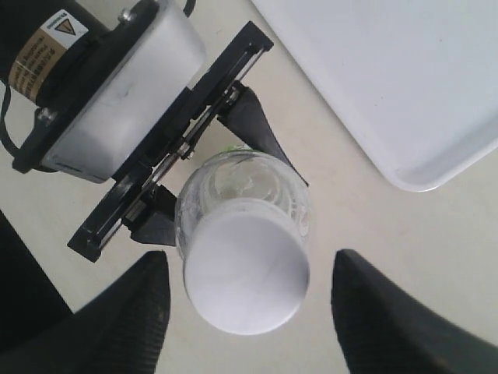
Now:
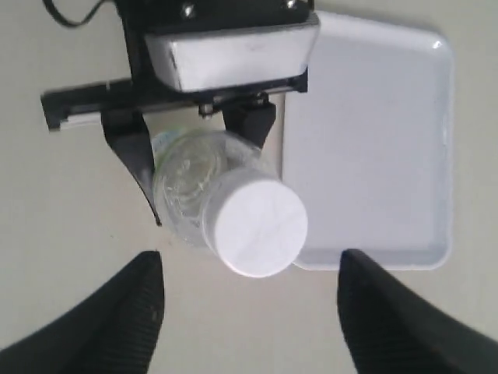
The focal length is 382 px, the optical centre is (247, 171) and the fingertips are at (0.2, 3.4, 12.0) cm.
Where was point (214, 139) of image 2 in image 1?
[199, 175]
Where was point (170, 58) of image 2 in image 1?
[66, 168]
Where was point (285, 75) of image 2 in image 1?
[193, 75]
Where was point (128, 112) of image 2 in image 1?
[138, 200]
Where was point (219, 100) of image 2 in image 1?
[188, 133]
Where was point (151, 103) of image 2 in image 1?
[147, 176]
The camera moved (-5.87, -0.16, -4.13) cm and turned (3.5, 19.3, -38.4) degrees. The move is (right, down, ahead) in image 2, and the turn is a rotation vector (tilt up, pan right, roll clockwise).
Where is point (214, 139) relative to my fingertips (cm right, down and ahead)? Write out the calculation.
Match in image 1: (199, 175)
Lens distortion: small
Without the rotation = (199, 175) rotated by (-3.5, -19.3, 38.4) degrees = (68, 120)
Parallax in x = 68 - 214 = -146 px
Pixels from centre = 68 - 247 = -179 px
Depth = (focal length * move right - pixels from centre * move ahead) / parallax = (382 * (-5.87) - (-179) * (-4.13)) / (-146) = (-2242.34 - 739.27) / (-146) = -2981.61 / (-146) = 20.4 cm
Right of the camera = (x - centre x) * depth / focal length = (214 - 247) * 20.4 / 382 = -1.8 cm
Down from the camera = (y - centre y) * depth / focal length = (139 - 171) * 20.4 / 382 = -1.7 cm
From the fingertips = (right, down, depth) - fingertips = (-1.8, -1.7, 20.4) - (0.2, 3.4, 12.0) = (-2.0, -5.1, 8.4) cm
Between the fingers? no
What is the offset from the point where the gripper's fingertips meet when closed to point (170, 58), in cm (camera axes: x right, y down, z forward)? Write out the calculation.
Match in image 1: (66, 168)
Lens distortion: small
Without the rotation = (66, 168) rotated by (-3.5, -19.3, 38.4) degrees = (-68, 5)
Parallax in x = -68 - 170 = -238 px
Pixels from centre = -68 - 247 = -315 px
Depth = (focal length * move right - pixels from centre * move ahead) / parallax = (382 * (-5.87) - (-315) * (-4.13)) / (-238) = (-2242.34 - 1300.95) / (-238) = -3543.29 / (-238) = 14.9 cm
Right of the camera = (x - centre x) * depth / focal length = (170 - 247) * 14.9 / 382 = -3.0 cm
Down from the camera = (y - centre y) * depth / focal length = (58 - 171) * 14.9 / 382 = -4.4 cm
From the fingertips = (right, down, depth) - fingertips = (-3.0, -4.4, 14.9) - (0.2, 3.4, 12.0) = (-3.2, -7.8, 2.9) cm
Between the fingers? no
